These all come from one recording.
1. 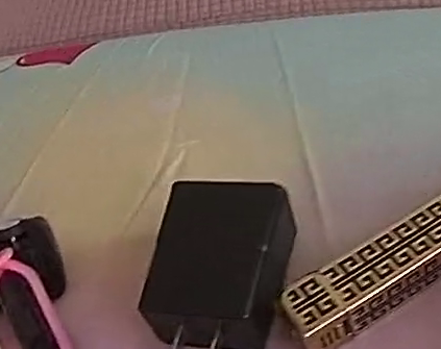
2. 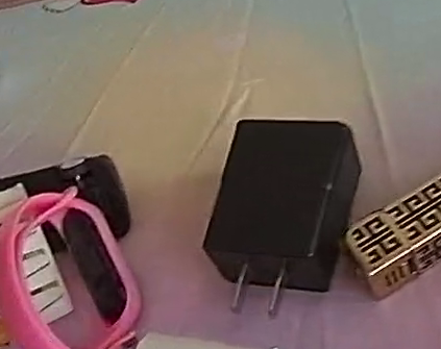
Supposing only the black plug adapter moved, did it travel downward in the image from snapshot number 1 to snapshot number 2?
no
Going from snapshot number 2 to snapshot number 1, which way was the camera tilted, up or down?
up
